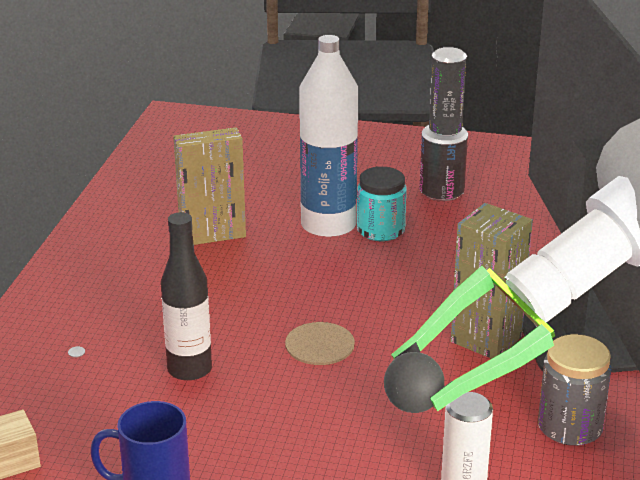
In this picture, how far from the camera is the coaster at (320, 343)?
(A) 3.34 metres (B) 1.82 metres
B
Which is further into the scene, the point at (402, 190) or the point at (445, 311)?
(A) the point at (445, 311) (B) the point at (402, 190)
B
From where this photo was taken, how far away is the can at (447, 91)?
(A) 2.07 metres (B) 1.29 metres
A
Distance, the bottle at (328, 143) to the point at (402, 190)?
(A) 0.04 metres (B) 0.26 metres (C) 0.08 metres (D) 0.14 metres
D
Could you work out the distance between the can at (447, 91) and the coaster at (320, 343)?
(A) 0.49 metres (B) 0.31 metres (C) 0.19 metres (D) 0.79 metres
A
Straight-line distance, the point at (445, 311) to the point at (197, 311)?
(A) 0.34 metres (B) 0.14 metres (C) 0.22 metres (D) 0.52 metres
D
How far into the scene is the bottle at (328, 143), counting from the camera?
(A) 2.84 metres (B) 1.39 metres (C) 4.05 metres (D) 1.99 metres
D
